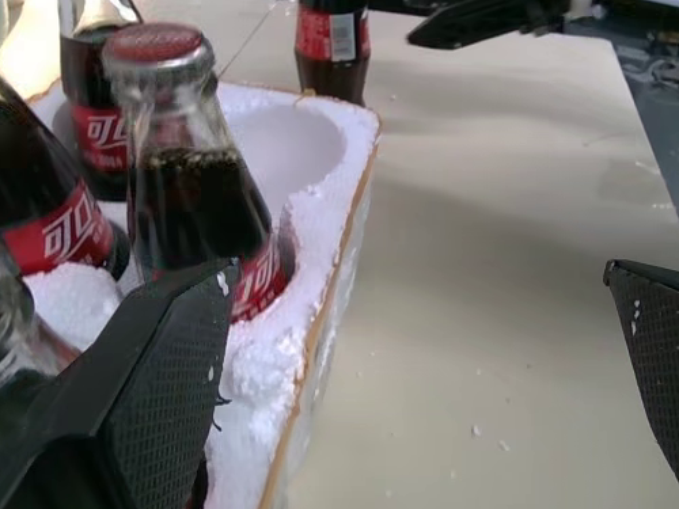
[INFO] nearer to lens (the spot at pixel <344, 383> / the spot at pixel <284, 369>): The spot at pixel <284, 369>
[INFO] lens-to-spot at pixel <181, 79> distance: 0.15 m
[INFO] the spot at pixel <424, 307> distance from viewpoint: 0.31 m
